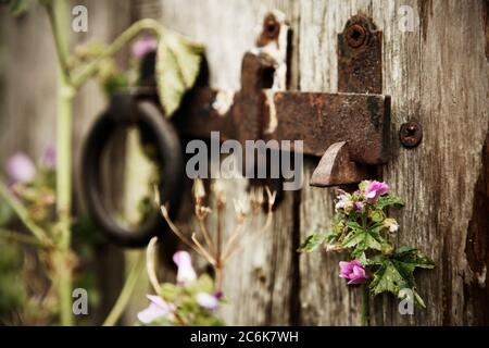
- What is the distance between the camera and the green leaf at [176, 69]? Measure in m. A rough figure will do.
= 0.56
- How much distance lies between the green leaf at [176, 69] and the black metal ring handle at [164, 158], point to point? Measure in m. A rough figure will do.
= 0.06
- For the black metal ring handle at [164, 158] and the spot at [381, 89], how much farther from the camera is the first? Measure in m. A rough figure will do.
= 0.09
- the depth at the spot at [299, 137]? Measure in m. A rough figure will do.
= 0.50
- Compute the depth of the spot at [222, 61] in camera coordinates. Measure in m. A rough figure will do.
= 0.57
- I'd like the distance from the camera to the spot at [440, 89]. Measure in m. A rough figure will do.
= 0.45
